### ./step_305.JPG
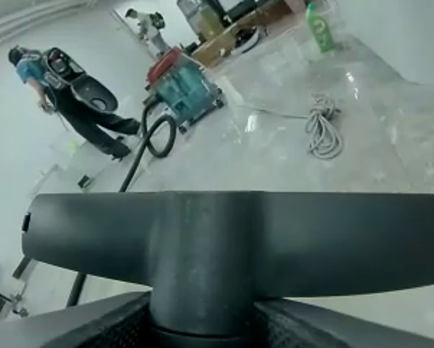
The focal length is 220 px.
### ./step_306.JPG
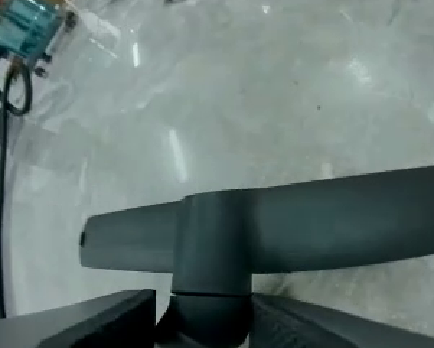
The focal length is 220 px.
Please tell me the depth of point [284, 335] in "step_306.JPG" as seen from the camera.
~0.2 feet
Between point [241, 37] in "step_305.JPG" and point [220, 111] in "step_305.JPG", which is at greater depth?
point [241, 37] in "step_305.JPG"
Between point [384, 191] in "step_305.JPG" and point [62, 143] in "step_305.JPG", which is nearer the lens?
point [384, 191] in "step_305.JPG"
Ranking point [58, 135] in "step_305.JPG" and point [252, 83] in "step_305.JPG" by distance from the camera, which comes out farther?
point [58, 135] in "step_305.JPG"
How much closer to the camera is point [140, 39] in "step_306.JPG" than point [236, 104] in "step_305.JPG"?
2.7 feet
